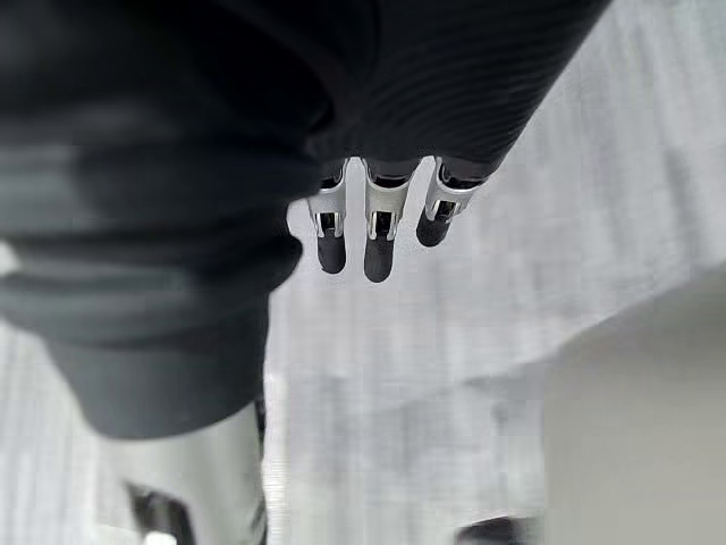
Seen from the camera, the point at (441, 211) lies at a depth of 6 inches.
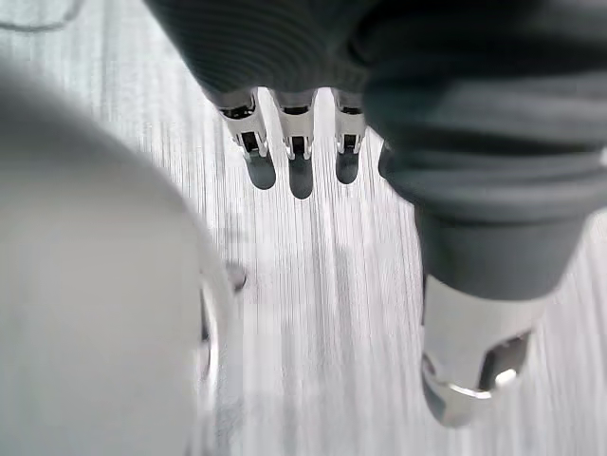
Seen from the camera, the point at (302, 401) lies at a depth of 22 inches.
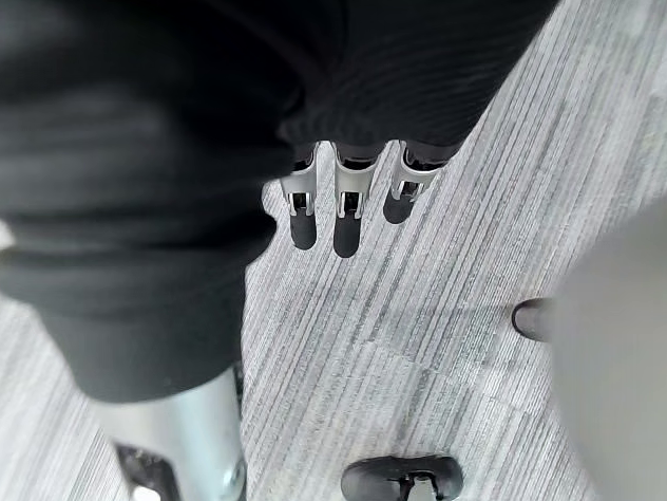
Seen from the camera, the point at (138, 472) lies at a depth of 2 inches.
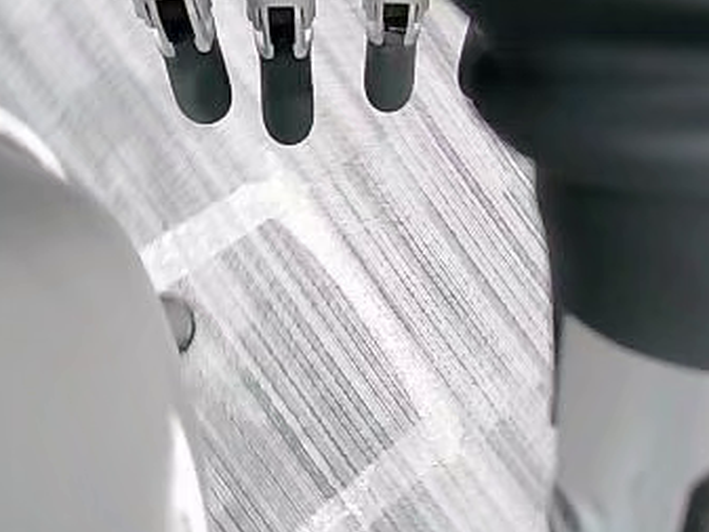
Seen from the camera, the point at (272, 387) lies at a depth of 22 inches.
